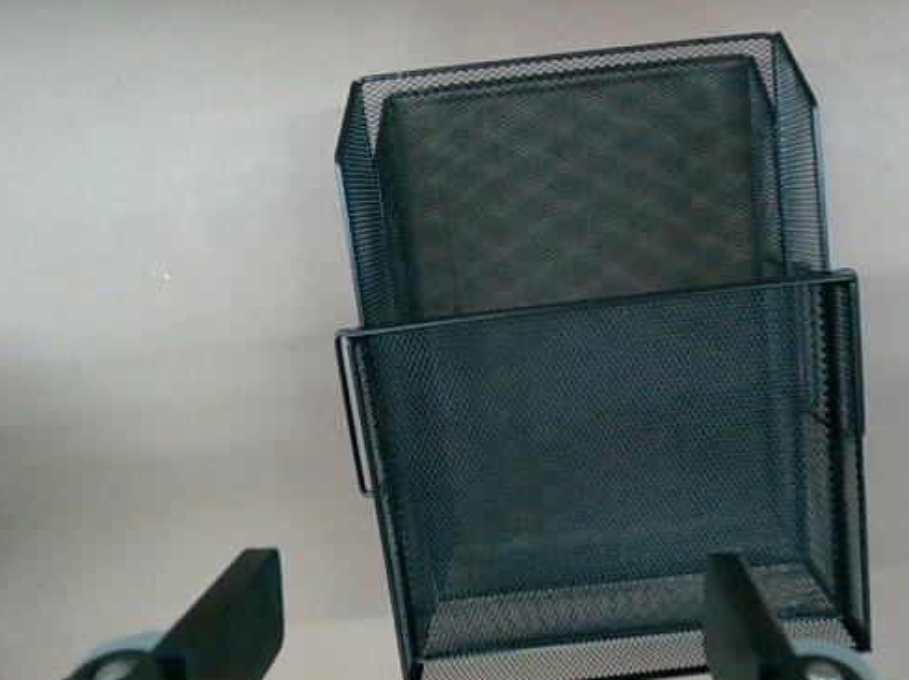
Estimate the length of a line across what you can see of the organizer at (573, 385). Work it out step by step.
True span ≈ 37.5 cm
Edge pixels: (568, 56), (637, 677)
Span in the image = √((637 − 568)² + (677 − 56)²) = 625 px
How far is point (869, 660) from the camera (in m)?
0.539
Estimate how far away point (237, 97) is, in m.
0.480
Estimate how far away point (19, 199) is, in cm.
48.9
